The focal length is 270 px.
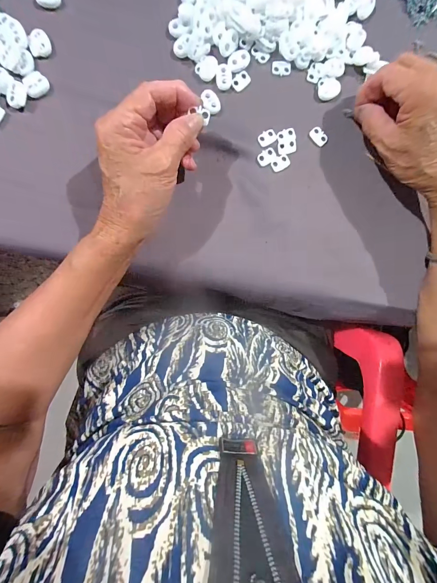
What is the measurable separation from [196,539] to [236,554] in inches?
0.86

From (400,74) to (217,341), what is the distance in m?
0.280

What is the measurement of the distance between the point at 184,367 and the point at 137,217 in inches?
5.76

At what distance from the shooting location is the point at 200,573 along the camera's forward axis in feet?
0.448

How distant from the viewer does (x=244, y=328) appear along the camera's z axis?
0.322 meters

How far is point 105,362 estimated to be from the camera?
31.9cm

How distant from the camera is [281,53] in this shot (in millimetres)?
263

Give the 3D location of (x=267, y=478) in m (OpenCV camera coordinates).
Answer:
(0.033, 0.125, 0.184)

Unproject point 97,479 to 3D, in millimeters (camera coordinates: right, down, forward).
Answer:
(-76, 119, 174)

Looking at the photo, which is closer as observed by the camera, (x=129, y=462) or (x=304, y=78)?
(x=129, y=462)

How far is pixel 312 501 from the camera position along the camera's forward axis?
180mm

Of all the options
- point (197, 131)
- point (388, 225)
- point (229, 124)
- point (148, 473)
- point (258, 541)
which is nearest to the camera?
point (258, 541)

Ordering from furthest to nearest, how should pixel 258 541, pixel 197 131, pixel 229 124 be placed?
pixel 229 124 → pixel 197 131 → pixel 258 541

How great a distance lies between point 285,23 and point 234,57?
5.4cm

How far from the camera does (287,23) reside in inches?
10.04

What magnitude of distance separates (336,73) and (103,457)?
39.0 cm

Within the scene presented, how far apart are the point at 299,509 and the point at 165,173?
246mm

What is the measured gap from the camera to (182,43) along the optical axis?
10.16 inches

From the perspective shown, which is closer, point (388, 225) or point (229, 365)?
point (229, 365)

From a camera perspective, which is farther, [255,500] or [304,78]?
[304,78]

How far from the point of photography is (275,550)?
0.491 feet

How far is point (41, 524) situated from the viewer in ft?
0.526

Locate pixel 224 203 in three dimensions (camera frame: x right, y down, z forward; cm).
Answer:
(0.6, -8.8, 27.5)
